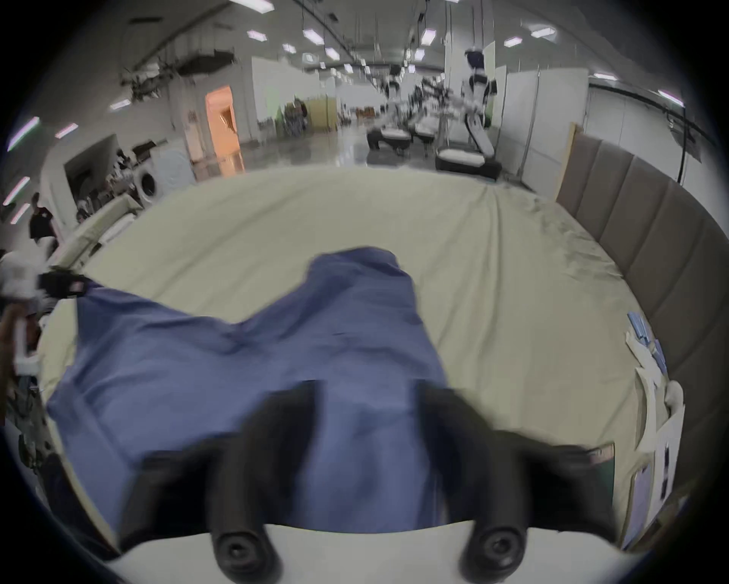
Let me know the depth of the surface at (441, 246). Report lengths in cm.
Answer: The surface at (441, 246) sits about 34.6 cm away.
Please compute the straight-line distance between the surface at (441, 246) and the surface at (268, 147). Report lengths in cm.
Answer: Around 630.9 cm.
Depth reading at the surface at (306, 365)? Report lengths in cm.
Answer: The surface at (306, 365) sits about 16.3 cm away.
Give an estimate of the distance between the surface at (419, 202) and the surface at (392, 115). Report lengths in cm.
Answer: The distance is about 347.6 cm.
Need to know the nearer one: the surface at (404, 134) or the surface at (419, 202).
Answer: The surface at (419, 202), it seems.
